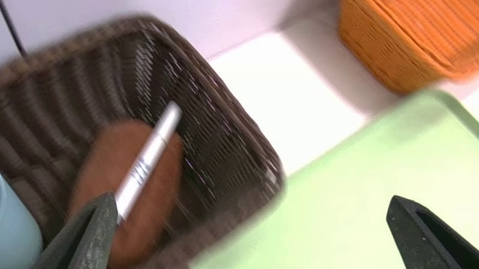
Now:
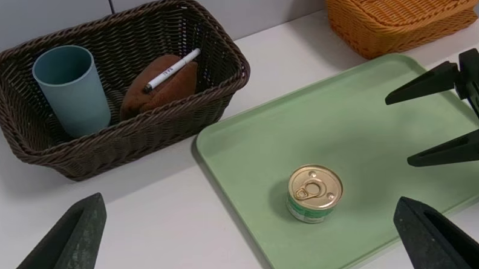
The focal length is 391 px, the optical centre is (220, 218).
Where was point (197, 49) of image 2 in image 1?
[174, 106]
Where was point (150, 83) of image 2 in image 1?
[118, 206]
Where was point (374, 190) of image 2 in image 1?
out of view
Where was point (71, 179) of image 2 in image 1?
out of view
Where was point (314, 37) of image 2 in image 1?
[321, 56]
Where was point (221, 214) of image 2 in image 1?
out of view
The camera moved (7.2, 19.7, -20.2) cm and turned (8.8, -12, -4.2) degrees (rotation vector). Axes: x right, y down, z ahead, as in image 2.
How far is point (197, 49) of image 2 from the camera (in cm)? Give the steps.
Match in image 1: (174, 106)
Lens distortion: small
Corrected for the turn = (174, 106) rotated by (-8.8, 12, 4.2) degrees = (262, 169)
Parallax in y = 169 − 49 = 120 px
Pixels from centre = 169 − 218 = -49 px
Depth = (focal length × move down − pixels from centre × move ahead) / parallax = (391 × 19.7 − (-49) × (-20.2)) / 120 = (7702.7 − 989.8) / 120 = 6712.9 / 120 = 55.9 cm
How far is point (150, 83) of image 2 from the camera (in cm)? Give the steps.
Match in image 1: (118, 206)
Lens distortion: small
Corrected for the turn = (118, 206) rotated by (-8.8, 12, 4.2) degrees = (201, 262)
Parallax in y = 262 − 83 = 179 px
Pixels from centre = 262 − 218 = 44 px
Depth = (focal length × move down − pixels from centre × move ahead) / parallax = (391 × 19.7 − 44 × (-20.2)) / 179 = (7702.7 − (-888.8)) / 179 = 8591.5 / 179 = 48.0 cm
